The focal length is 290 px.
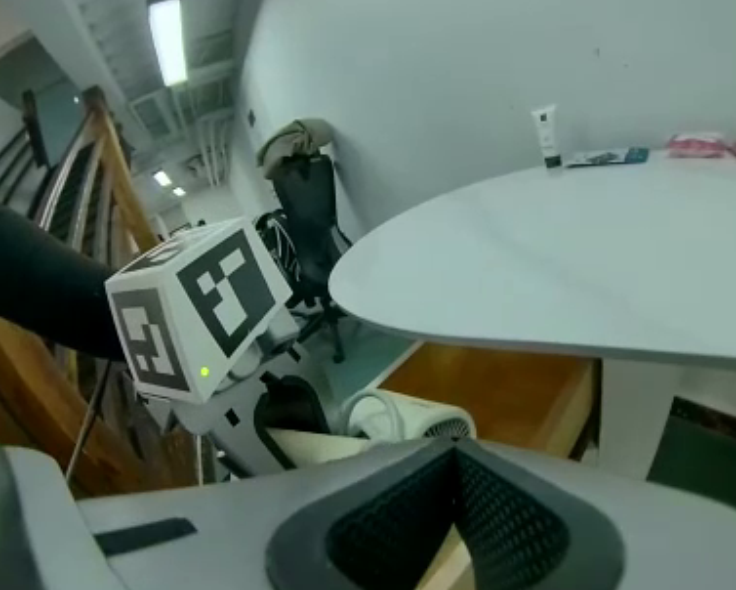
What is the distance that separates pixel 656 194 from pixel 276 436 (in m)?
0.424

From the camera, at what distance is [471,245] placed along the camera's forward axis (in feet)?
0.903

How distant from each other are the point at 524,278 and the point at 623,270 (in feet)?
0.221

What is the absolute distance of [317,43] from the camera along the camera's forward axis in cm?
116.8

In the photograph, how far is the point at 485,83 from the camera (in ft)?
2.021

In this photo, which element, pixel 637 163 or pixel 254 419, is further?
pixel 637 163

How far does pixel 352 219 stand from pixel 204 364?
5.695 feet

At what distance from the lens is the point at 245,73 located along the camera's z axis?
7.531ft

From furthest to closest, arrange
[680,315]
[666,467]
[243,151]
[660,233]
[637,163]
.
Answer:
[243,151] > [666,467] > [637,163] > [660,233] > [680,315]

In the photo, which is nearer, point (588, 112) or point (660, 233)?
point (660, 233)

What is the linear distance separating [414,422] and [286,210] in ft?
4.655

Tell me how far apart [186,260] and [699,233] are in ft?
1.063

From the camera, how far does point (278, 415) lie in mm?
225

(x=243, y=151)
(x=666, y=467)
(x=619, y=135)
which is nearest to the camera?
(x=619, y=135)

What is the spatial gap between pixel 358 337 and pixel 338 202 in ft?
2.751

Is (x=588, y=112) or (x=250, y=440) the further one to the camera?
(x=588, y=112)

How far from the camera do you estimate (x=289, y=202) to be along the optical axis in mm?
1404

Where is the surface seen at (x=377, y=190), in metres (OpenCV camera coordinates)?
(0.033, -0.491, 1.368)

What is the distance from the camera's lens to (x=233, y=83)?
9.108ft

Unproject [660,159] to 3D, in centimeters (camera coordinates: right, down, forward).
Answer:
(44.6, -22.7, 29.4)

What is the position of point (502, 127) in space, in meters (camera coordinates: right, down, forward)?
(0.325, -0.439, 0.645)

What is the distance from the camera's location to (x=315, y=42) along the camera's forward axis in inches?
46.30

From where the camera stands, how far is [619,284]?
0.429ft
